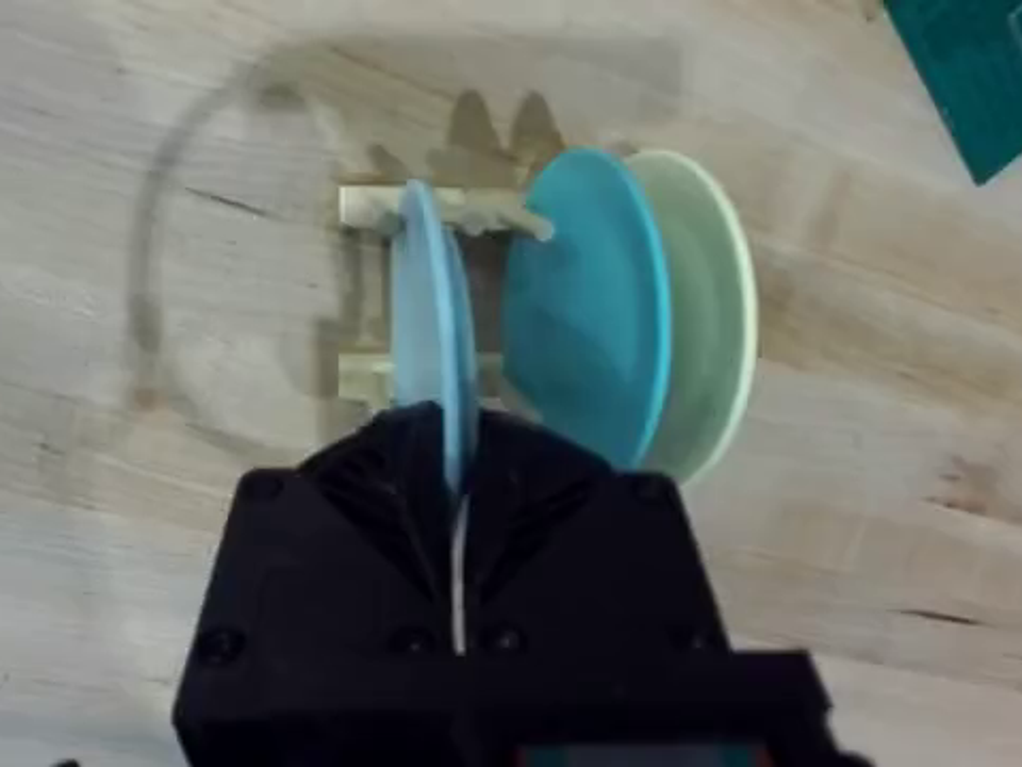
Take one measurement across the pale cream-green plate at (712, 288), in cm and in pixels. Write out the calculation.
Real span ~ 9.4 cm
Edge pixels: (689, 158), (706, 471)
Span in the image = sqrt((706 - 689)**2 + (471 - 158)**2) = 313 px
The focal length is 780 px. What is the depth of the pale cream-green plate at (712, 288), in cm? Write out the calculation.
Distance = focal length * real span / span in the image = 780 * 9.4 / 313 = 23.4 cm
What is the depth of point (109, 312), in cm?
30.1
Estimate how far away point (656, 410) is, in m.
0.22
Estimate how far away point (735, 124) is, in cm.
32.2
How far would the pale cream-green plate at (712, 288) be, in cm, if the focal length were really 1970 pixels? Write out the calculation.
Distance = focal length * real span / span in the image = 1970 * 9.4 / 313 = 59.2 cm
